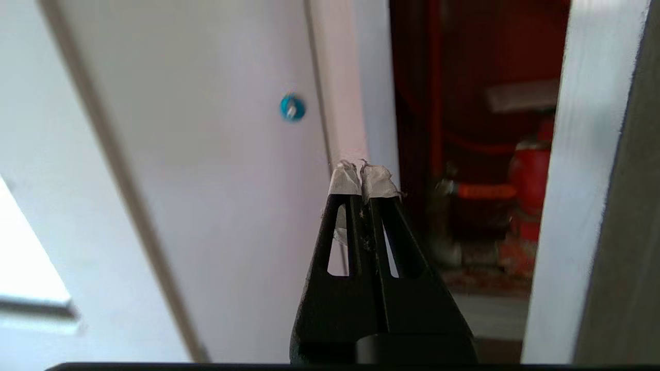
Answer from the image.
Query: Compute the norm of the vector from point [266, 240] to point [477, 61]. I need it in inches. Just the number.
Result: 22
Query: From where this photo was taken, how far away is point [99, 222]? I need it in inches. Just the number.
Result: 34
Query: between point [266, 240] and point [164, 330] which is further from camera
Result: point [164, 330]
Query: What's the z-distance of point [477, 61] from the camera? I need it in inches. Just the number.
Result: 17
Query: Is it point [198, 71] or point [105, 275] that's farther from the camera?
Result: point [105, 275]
Query: Looking at this photo, what's the depth of point [227, 158]? I need it in inches. Just the number.
Result: 28
Query: What is the true 3D distance from point [198, 71] to point [164, 330]? I need it in inches. Just the number.
Result: 31
